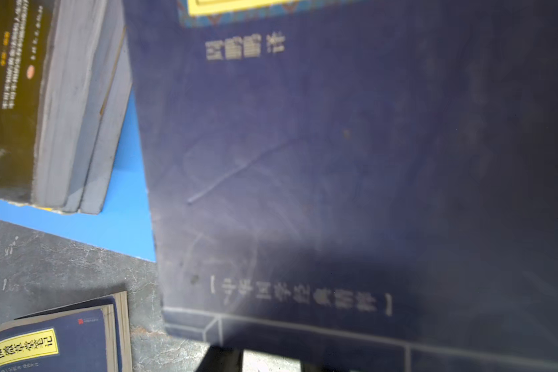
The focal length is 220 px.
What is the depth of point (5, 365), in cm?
27.9
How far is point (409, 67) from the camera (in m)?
0.053
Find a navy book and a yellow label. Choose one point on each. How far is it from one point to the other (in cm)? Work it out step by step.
Navy book: pixel (363, 134), depth ≈ 5.6 cm
Yellow label: pixel (36, 344), depth ≈ 27.7 cm
Difference across the image ≈ 37.0 cm
Depth difference = 27.7 − 5.6 = 22.1 cm
Distance = √(difference across the image² + depth difference²) = √(37.0² + 22.1²) = 43.1 cm
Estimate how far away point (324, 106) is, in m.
0.058
